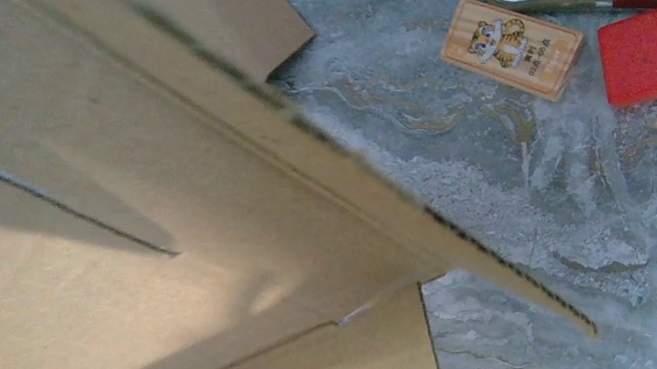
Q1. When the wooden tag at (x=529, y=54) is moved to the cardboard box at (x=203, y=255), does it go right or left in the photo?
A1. left

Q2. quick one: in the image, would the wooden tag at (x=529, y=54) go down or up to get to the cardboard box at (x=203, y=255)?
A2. down

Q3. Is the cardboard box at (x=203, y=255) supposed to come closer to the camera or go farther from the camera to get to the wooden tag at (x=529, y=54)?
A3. farther

